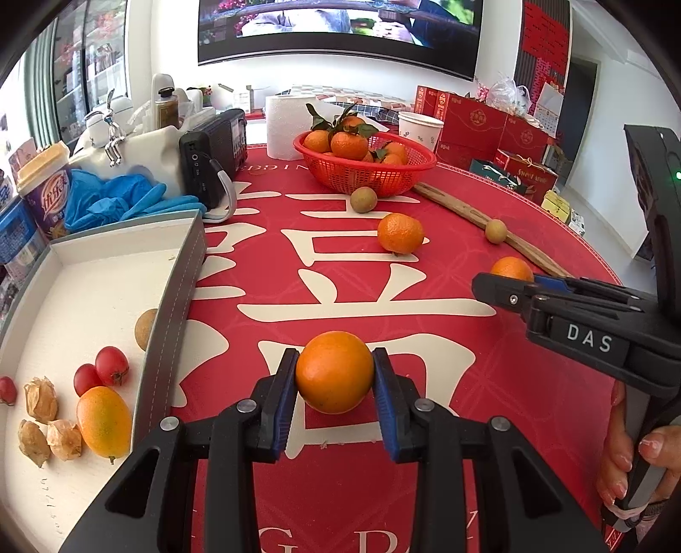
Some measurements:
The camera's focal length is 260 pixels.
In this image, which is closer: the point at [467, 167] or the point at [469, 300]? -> point at [469, 300]
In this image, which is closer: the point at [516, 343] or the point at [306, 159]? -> point at [516, 343]
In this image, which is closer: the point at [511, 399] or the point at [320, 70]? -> point at [511, 399]
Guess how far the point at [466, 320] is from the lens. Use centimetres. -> 17.0
